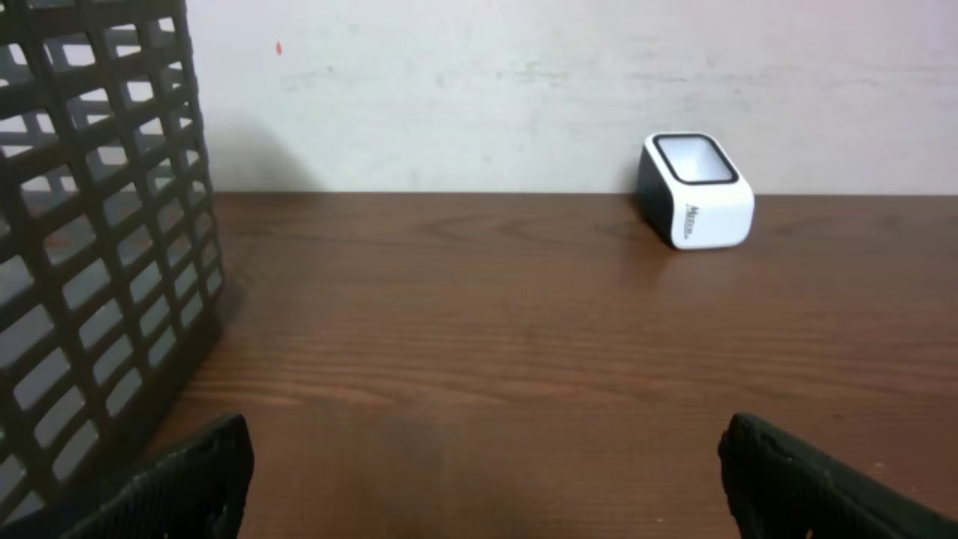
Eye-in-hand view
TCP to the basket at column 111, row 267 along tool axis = 0.137m
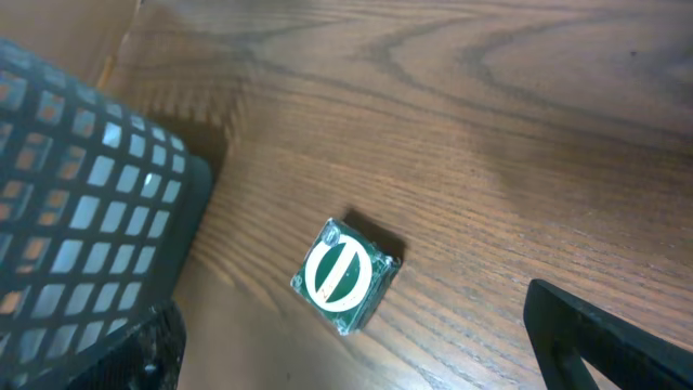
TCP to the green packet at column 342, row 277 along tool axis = 0.137m
